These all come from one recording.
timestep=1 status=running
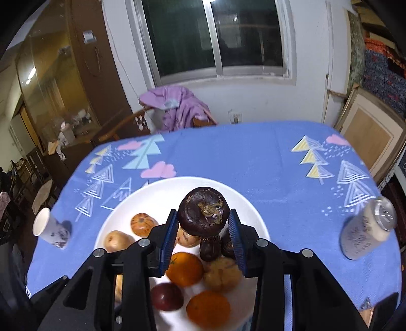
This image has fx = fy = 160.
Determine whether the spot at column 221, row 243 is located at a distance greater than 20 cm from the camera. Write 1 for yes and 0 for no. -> 0
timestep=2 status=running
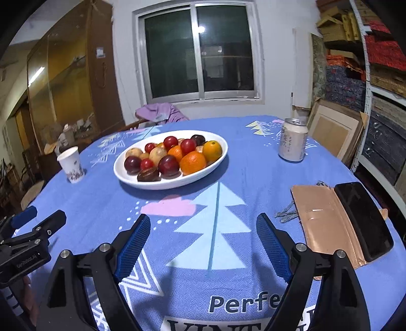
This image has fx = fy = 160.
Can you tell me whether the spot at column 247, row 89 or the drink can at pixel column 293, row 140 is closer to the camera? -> The drink can at pixel column 293, row 140
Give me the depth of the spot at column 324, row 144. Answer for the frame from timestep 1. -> 29.6 cm
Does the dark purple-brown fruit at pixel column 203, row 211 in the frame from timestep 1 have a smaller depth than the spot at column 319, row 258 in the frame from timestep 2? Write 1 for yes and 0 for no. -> 0
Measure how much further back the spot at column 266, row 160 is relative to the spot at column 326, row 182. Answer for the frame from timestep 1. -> 7.2 cm
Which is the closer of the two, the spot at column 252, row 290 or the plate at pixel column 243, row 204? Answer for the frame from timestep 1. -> The spot at column 252, row 290
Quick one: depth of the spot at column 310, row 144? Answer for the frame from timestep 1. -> 30.7 cm
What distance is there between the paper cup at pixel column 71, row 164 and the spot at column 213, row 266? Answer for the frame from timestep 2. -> 40.6 cm
